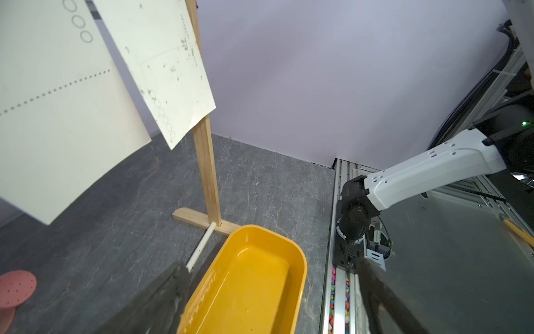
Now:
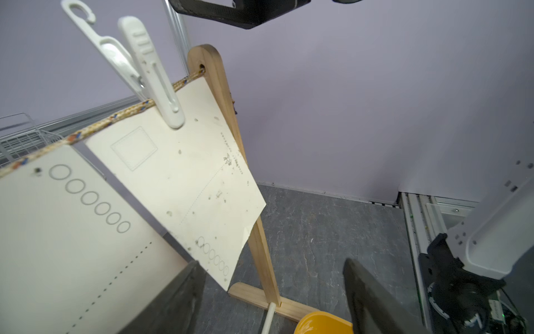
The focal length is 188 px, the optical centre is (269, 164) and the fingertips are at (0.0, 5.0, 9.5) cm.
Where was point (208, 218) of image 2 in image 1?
[162, 81]
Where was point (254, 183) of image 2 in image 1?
[207, 81]
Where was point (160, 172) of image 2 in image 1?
[124, 13]
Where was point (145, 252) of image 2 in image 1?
[103, 75]
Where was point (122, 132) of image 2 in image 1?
out of view
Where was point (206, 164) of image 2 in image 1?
[164, 35]
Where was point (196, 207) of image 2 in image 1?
[151, 64]
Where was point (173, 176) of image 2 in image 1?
[134, 23]
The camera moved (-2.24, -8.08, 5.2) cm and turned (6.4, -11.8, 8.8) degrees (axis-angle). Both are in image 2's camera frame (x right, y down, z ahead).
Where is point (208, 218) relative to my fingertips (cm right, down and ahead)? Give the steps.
Match in image 1: (162, 81)
Lens distortion: small, but non-square pixels can throw off triangulation
Depth by eye ≈ 15.1 cm
Right of the camera ≈ -4.9 cm
Down from the camera ≈ 4.0 cm
Offset = (right, down, depth) − fingertips = (-4.9, 4.0, 15.1) − (0.0, 5.0, 9.5) = (-4.9, -1.0, 5.6) cm
Between the fingers? no
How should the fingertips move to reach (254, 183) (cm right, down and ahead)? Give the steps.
Match in image 1: (207, 81)
Lens distortion: small, but non-square pixels can throw off triangulation
Depth by eye ≈ 20.6 cm
Right of the camera ≈ -1.6 cm
Down from the camera ≈ 1.9 cm
Offset = (right, down, depth) − fingertips = (-1.6, 1.9, 20.6) − (0.0, 5.0, 9.5) = (-1.6, -3.1, 11.1) cm
Between the fingers? no
